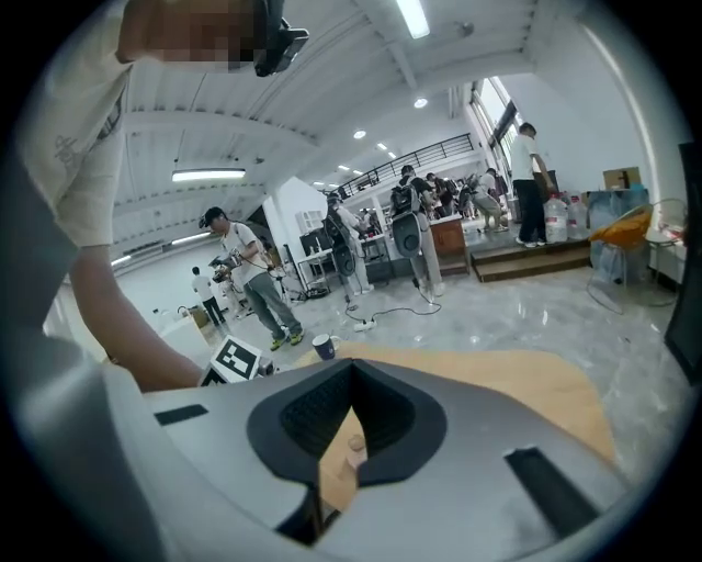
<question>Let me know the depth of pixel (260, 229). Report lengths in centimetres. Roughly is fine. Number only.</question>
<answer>510</answer>
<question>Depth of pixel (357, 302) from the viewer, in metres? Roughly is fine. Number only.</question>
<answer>2.46</answer>
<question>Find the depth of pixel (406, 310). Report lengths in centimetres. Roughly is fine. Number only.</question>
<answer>177</answer>
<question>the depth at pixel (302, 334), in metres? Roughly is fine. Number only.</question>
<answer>1.93</answer>
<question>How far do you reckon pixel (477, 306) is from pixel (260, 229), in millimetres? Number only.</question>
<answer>5978</answer>
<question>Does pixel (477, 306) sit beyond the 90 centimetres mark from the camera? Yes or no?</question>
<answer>yes</answer>
